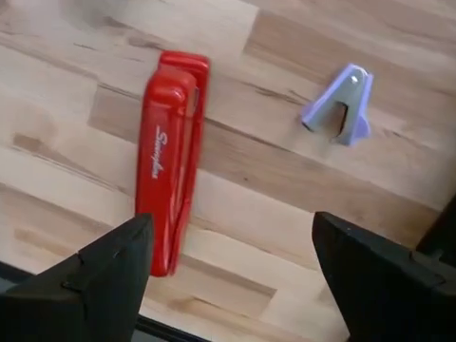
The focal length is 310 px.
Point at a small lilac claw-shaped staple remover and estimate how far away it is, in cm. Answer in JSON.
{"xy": [348, 91], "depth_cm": 22.4}
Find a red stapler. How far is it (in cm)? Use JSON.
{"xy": [177, 88], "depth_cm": 19.2}
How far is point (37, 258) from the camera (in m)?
0.322
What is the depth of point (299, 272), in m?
0.287
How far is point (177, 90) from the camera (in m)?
0.192
